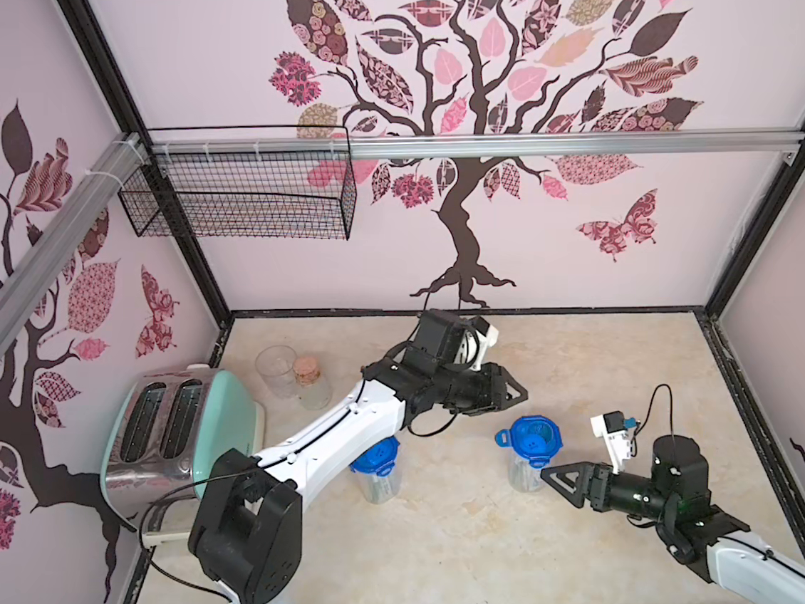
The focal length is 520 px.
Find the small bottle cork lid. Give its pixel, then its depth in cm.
(315, 393), 105.1 cm
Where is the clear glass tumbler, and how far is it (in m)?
(276, 364), 1.093 m
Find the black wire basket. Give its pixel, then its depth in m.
(317, 195), 0.821 m
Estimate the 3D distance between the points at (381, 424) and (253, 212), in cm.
48.4
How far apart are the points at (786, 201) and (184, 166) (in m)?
1.152
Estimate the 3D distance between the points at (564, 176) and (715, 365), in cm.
53.0
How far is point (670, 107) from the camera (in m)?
0.920
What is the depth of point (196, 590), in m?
0.504
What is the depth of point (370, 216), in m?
1.086
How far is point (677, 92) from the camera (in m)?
0.902
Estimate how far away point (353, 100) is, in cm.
90.0
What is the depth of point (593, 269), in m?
1.202
